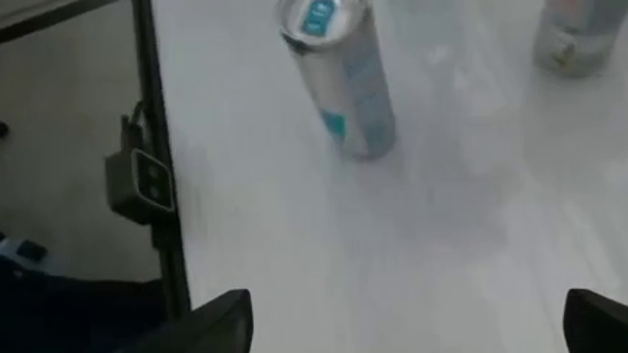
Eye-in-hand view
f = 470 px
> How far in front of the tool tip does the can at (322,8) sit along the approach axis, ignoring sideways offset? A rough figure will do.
8 in from the fingertips.
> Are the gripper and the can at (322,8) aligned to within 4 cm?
No
